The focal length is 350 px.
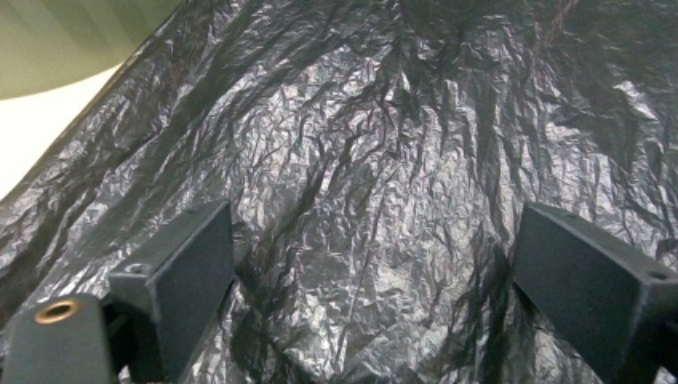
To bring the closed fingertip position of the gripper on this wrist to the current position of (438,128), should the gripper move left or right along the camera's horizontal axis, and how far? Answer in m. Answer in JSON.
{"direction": "right", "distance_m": 0.028}

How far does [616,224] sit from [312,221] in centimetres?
9.0

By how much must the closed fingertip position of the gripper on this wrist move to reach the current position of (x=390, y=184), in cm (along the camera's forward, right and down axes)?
(0.3, 0.9, -0.9)

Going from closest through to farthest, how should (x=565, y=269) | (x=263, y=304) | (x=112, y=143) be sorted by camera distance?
(x=565, y=269) → (x=263, y=304) → (x=112, y=143)

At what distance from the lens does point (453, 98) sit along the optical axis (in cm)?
13.5

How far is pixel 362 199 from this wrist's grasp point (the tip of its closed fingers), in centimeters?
0.4

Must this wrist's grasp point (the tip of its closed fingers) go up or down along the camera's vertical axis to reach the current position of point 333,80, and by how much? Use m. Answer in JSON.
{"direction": "up", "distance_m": 0.052}

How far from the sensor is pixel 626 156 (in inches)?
4.64

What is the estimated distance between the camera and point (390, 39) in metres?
0.15

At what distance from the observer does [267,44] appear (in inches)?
6.00

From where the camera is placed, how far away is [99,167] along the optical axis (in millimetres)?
122

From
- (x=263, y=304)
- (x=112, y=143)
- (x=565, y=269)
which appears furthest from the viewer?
(x=112, y=143)

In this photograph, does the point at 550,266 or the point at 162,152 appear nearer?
the point at 550,266

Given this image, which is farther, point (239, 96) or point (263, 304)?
point (239, 96)

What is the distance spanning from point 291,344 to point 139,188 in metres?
0.07

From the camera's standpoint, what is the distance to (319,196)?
0.11 meters

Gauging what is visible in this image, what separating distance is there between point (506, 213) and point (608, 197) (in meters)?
0.03

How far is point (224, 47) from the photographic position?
0.499 ft

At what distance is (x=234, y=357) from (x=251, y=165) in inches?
2.36

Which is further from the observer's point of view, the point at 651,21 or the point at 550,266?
the point at 651,21

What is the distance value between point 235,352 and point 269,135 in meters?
0.07

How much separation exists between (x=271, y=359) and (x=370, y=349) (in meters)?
0.03

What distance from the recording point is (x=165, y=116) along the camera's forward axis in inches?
5.40

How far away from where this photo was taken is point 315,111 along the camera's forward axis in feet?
0.44

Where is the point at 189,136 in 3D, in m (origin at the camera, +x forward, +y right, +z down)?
(0.125, -0.054, -0.020)

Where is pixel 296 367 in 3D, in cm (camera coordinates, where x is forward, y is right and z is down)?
(8.8, -1.1, 4.5)

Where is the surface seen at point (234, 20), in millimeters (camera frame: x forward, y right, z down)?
(161, -48, -80)
